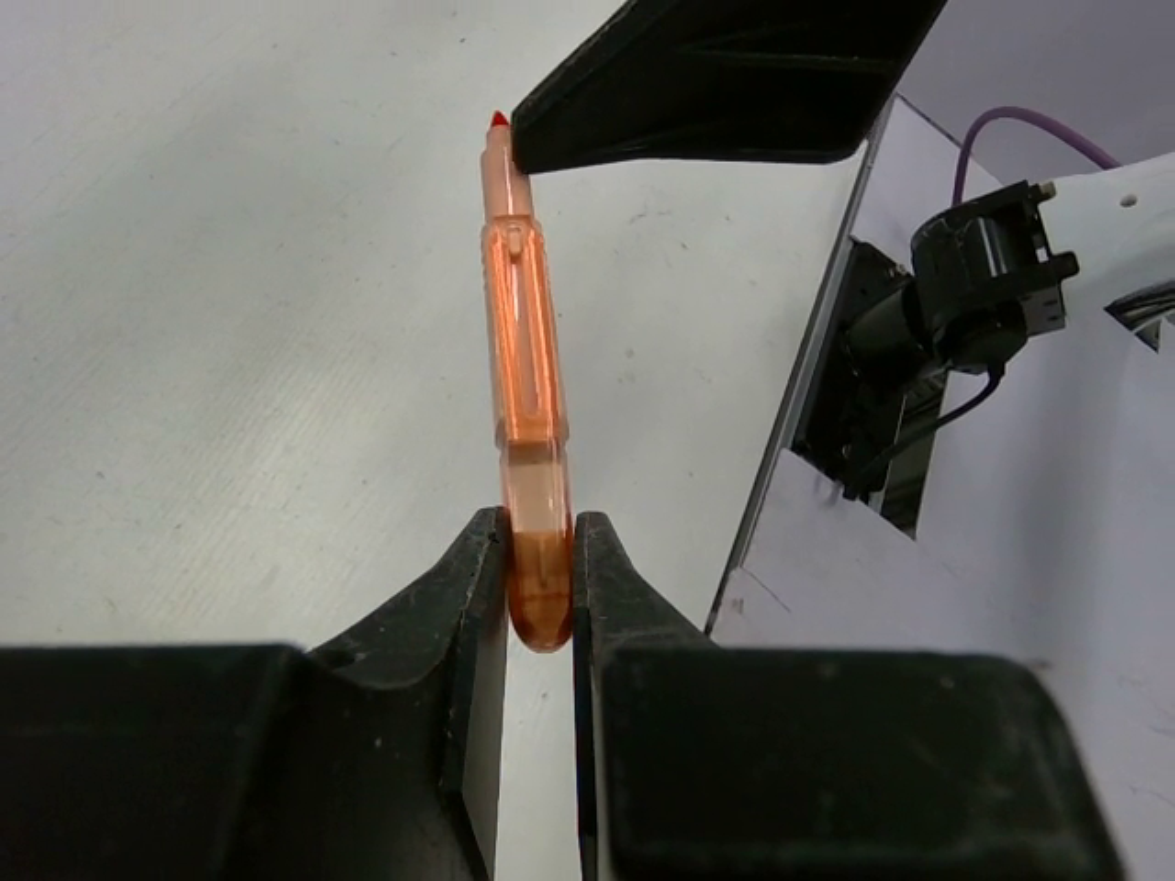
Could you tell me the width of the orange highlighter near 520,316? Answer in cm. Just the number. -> 1.3
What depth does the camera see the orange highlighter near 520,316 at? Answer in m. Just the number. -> 0.140
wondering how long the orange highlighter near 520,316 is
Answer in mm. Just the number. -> 107
